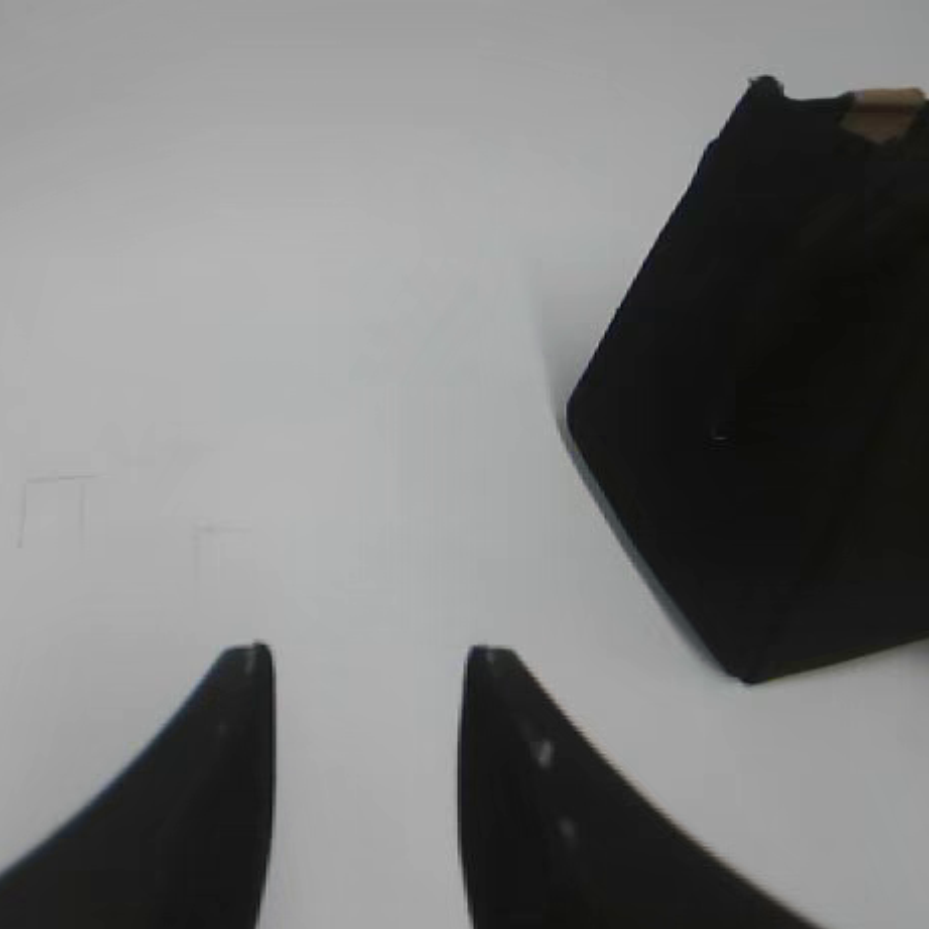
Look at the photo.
Query: I need the approach-axis distance from the fingertips to the bag at (792, 404). [centimetres] Format: JSON
Result: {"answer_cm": 18.8}
Query: You're trying to reach the bag at (792, 404). Move left or right? Format: JSON
Result: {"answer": "right"}
